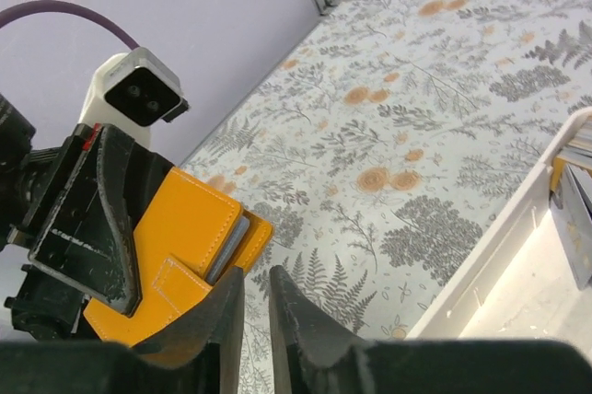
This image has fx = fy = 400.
Question: Along the approach axis only, how far from the fingertips to the white tray at pixel (510, 298)?
Answer: 3.1 in

Question: how far left or right do the fingers have to go to be in line with the white tray at pixel (510, 298)
Answer: 8.1 in to the right

